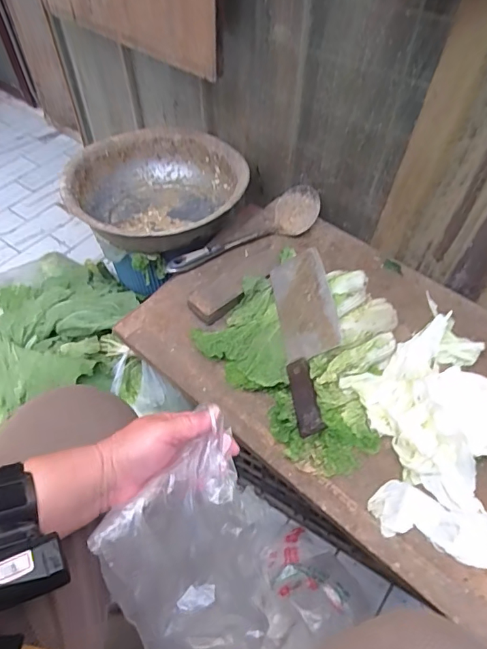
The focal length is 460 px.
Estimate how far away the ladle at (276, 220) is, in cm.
85.1
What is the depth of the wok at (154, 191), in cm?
89.2
